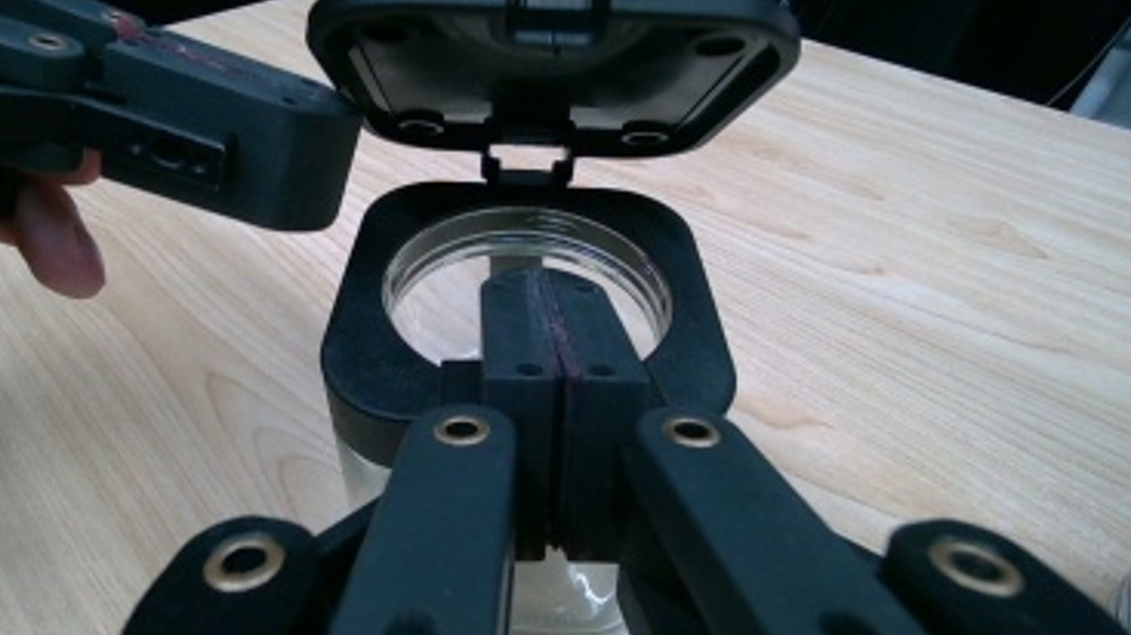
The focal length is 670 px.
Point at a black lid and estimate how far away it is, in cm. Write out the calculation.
Location: (617, 72)
Opposite edges: (317, 59), (782, 76)
Apparent size = sqrt((782 - 317)**2 + (76 - 59)**2) = 465 px
Actual size ~ 7.0 cm
Depth = focal length * actual size / apparent size = 670 * 7.0 / 465 = 10.1 cm
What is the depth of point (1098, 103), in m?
1.235
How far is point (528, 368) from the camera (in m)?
0.081
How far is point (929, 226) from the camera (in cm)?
29.8
